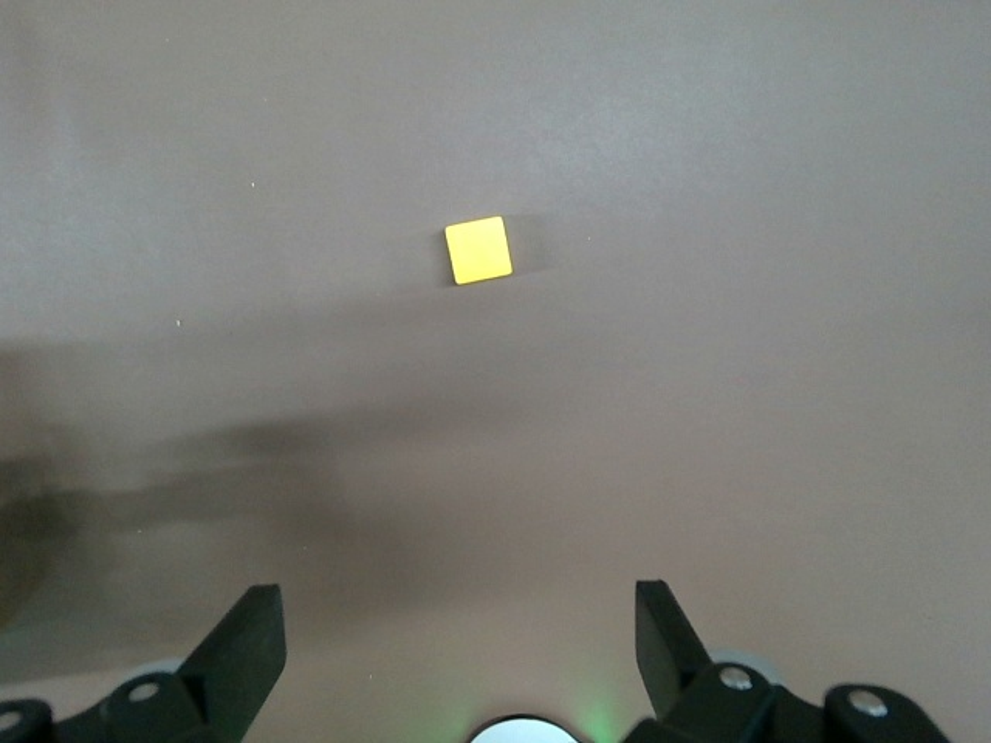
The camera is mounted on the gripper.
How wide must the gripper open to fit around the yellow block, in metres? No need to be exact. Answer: Around 0.05 meters.
